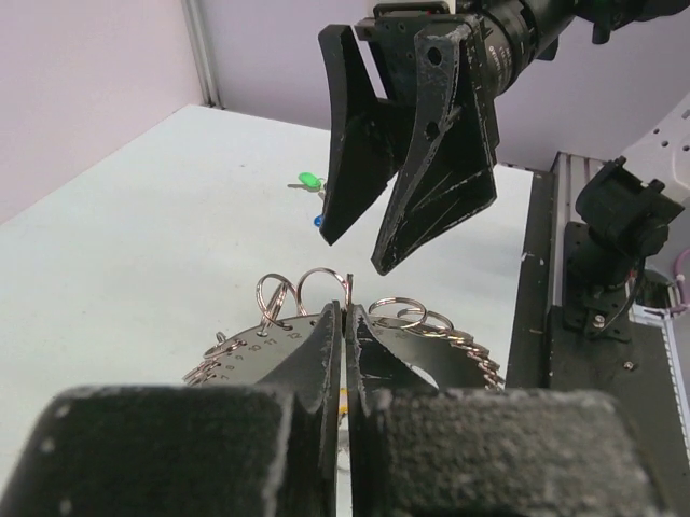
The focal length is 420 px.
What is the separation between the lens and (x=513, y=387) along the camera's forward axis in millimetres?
432

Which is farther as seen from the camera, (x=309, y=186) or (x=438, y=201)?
(x=309, y=186)

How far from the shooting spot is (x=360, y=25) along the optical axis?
230 mm

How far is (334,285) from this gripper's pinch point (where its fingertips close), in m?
0.37

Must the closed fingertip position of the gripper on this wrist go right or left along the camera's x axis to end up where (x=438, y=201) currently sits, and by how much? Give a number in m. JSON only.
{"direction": "right", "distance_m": 0.052}

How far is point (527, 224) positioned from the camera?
0.62m

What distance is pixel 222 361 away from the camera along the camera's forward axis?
17.4 cm

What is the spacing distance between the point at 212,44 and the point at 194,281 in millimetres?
590

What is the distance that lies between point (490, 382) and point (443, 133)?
0.12 m

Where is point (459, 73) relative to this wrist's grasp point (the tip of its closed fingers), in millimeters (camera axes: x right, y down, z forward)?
(53, -104, 43)

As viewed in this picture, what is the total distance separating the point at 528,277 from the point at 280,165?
43.1 centimetres

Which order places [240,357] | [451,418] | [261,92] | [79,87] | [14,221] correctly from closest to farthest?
1. [451,418]
2. [240,357]
3. [14,221]
4. [79,87]
5. [261,92]

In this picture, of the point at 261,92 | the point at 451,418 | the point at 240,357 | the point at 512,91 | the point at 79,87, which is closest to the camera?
the point at 451,418

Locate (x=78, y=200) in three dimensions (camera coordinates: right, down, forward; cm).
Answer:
(-40.9, -9.2, 63.1)

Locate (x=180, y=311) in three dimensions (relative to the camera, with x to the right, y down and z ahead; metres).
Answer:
(-0.195, 0.058, 0.488)

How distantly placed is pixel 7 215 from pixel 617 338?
2.638 ft

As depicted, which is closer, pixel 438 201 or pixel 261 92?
pixel 438 201

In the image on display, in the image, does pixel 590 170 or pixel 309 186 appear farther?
pixel 590 170

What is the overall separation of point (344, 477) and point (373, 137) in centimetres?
21.8

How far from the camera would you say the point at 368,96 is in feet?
0.82

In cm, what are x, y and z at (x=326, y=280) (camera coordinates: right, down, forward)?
(-2.8, 2.4, 52.8)

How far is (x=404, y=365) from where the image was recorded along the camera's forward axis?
0.09m

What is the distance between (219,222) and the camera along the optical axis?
0.61 meters

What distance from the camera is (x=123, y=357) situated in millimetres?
443

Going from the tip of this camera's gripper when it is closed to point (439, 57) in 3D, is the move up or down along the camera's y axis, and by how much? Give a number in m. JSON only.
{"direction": "up", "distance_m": 0.110}

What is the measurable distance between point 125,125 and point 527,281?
2.329ft

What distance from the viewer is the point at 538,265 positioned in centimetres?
56.3
